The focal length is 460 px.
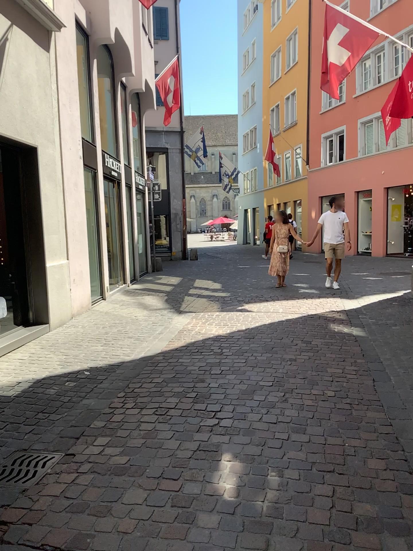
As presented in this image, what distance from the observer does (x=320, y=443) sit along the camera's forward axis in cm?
281

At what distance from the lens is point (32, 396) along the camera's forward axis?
3.73m

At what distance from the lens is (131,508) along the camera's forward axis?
2.21 meters

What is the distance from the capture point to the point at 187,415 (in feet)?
10.7

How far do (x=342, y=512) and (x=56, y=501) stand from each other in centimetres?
140

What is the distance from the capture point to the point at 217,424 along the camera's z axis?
10.2ft

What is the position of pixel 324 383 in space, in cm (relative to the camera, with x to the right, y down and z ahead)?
(98, 91, 384)

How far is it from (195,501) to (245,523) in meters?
0.28

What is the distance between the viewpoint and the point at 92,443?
2912 mm

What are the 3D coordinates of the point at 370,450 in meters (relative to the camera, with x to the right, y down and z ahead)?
(0.97, 1.05, 2.74)

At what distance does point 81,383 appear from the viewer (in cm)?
402

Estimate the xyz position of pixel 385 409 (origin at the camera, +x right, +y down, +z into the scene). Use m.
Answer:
(1.29, 0.98, 3.34)

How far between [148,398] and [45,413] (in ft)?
2.53

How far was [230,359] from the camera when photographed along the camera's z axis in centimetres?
454

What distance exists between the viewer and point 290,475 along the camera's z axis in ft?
8.07
